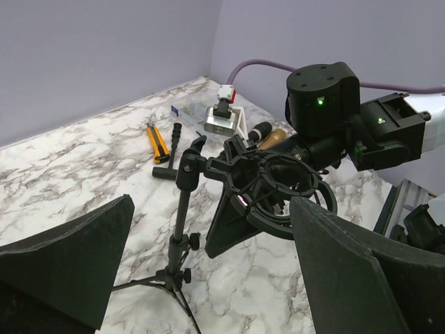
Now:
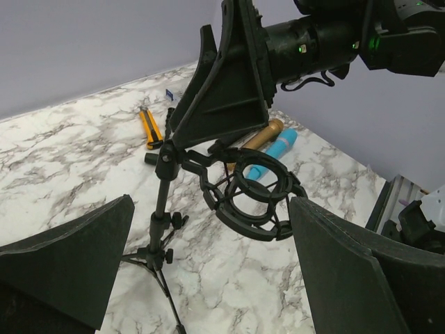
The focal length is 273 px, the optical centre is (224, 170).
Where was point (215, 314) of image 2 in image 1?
[224, 321]
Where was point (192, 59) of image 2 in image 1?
[196, 75]
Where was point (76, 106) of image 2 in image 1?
[87, 125]
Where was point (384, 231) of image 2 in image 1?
[392, 236]
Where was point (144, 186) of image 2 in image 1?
[152, 199]
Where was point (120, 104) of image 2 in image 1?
[128, 122]
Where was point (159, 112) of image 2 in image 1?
[165, 127]
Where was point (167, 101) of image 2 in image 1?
[172, 116]
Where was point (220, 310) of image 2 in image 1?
[228, 318]
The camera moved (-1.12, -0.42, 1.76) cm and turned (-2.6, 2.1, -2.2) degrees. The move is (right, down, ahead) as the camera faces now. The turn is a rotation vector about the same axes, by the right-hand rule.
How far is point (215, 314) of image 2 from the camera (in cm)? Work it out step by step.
Same point in image 1: (224, 321)
Lens distortion: small
Corrected for the turn = (224, 321) rotated by (2.6, -2.1, 2.2) degrees = (209, 305)
Shift in y = 305 - 314 = -9 px, too small to triangulate
Depth by eye ~ 41.1 cm
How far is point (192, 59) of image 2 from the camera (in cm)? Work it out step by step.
Same point in image 1: (196, 75)
Lens distortion: small
Corrected for the turn = (196, 75) rotated by (2.6, -2.1, 2.2) degrees = (189, 59)
Shift in x = 189 - 192 = -3 px, too small to triangulate
Depth by eye ~ 93.7 cm
